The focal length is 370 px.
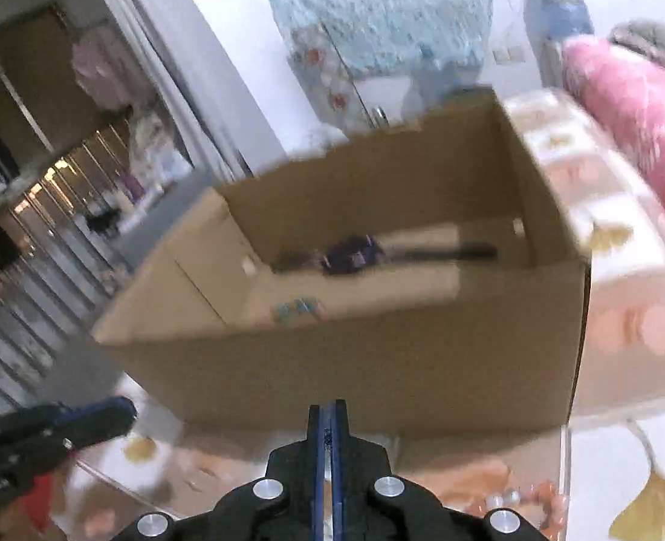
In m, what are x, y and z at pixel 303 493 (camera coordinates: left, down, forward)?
(0.006, 0.050, 0.074)

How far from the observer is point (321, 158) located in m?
0.337

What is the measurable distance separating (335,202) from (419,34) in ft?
6.236

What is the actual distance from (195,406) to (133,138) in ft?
7.342

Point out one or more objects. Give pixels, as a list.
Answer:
- orange bead bracelet (531,497)

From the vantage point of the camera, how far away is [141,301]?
0.285m

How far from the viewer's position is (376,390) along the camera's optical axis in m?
0.174

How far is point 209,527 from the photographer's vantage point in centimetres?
5.8

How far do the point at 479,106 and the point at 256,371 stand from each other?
260 millimetres

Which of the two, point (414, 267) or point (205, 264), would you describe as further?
point (205, 264)

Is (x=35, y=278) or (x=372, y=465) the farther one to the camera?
(x=35, y=278)

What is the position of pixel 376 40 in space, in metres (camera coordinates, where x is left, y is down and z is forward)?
(-0.254, -1.323, 1.825)

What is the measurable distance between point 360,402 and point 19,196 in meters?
2.718

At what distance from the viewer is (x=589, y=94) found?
47.4 centimetres

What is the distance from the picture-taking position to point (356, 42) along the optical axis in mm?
1869

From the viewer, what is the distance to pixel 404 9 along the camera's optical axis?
1.645m

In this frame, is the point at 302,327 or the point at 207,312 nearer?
the point at 302,327

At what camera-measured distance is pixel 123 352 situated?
0.226m
